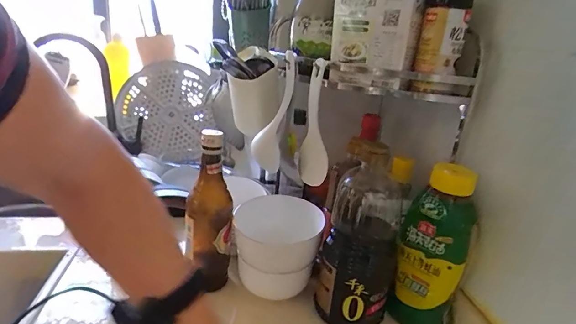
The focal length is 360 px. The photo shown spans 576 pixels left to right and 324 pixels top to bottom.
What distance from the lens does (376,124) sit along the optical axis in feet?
2.315

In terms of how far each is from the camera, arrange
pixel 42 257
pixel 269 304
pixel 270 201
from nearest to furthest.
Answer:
pixel 269 304 < pixel 270 201 < pixel 42 257

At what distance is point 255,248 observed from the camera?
51.0 cm

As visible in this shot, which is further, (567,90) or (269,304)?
(269,304)

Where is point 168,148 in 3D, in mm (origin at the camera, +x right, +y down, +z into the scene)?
(-358, -42, 1084)

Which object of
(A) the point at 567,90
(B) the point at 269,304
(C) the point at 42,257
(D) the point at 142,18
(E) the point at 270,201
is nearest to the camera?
(A) the point at 567,90

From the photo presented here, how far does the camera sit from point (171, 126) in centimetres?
108.8

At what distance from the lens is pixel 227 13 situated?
3.677ft

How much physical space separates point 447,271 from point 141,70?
100.9 cm

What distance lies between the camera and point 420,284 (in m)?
0.499

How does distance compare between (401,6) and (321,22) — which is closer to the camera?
(401,6)

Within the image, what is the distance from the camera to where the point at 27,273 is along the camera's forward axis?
26.33 inches

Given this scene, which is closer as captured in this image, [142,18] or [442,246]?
[442,246]

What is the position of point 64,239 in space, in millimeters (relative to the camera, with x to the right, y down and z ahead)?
(-405, 140, 654)

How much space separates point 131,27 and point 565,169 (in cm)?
117.2

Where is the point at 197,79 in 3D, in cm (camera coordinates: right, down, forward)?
(-28.0, -25.6, 112.3)

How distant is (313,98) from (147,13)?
0.852 meters

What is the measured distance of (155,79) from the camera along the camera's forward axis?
110.8 cm

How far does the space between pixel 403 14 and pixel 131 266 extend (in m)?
0.443

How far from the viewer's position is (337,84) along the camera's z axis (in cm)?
52.4

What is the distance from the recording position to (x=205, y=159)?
50.3 cm

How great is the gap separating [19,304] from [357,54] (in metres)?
0.738

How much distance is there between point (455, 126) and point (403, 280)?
255 mm
